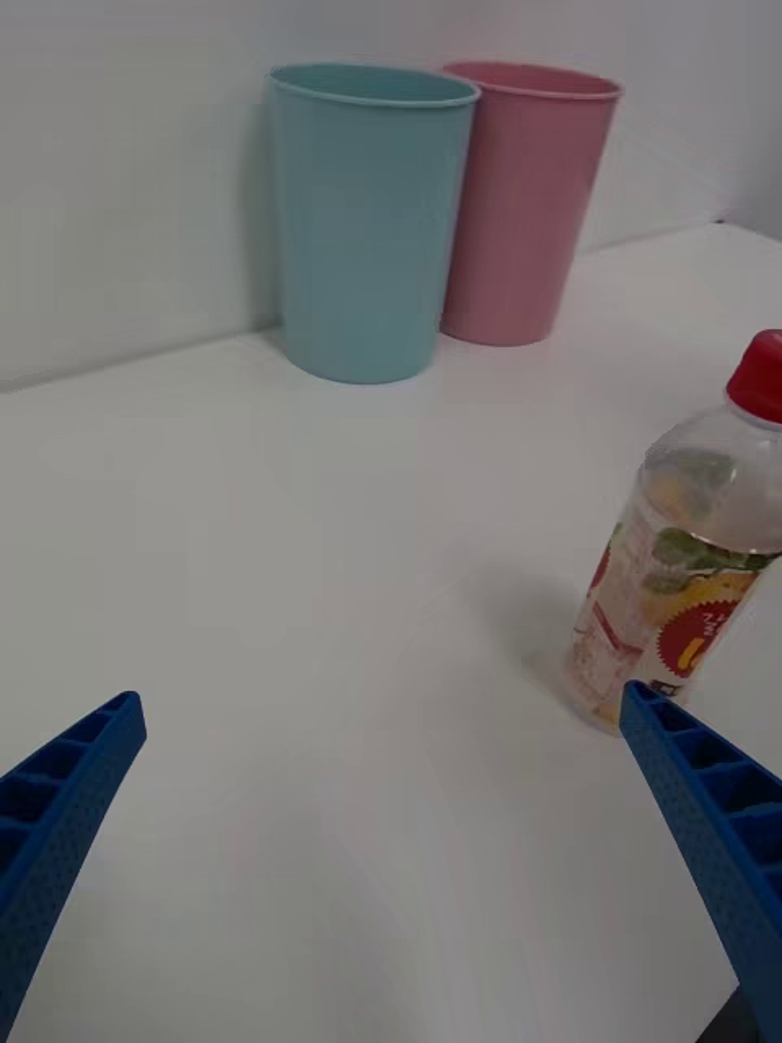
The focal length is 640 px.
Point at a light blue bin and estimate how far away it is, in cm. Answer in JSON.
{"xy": [367, 186], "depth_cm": 46.9}
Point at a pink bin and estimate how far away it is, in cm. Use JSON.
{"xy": [533, 157], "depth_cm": 53.5}
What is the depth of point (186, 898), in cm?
25.5
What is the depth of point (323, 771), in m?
0.30
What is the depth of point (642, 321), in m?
0.72
